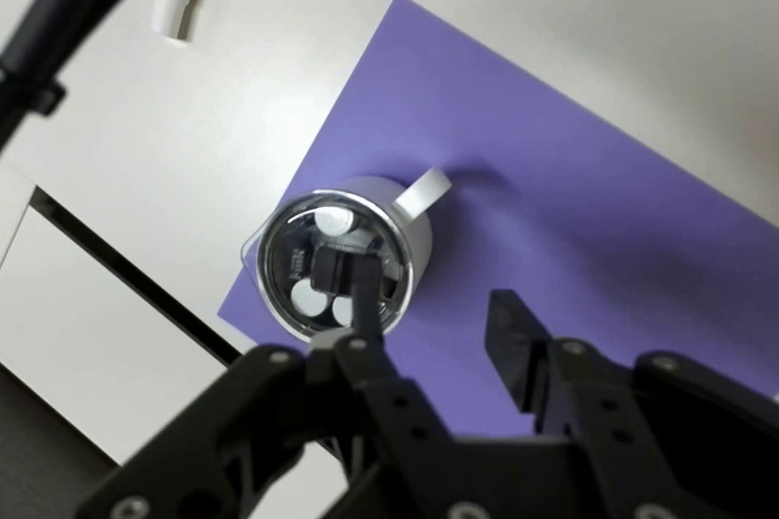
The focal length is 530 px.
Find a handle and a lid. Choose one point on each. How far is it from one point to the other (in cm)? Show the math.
Handle: pixel (431, 186), depth ≈ 28.6 cm
Lid: pixel (328, 228), depth ≈ 27.4 cm
Offset across the image ≈ 6.0 cm
Depth offset = 28.6 - 27.4 = 1.2 cm
Total distance = sqrt(offset across the image^2 + depth offset^2) = sqrt(6.0^2 + 1.2^2) = 6.1 cm
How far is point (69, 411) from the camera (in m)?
0.485
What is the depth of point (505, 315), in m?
0.154
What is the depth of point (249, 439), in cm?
10.2
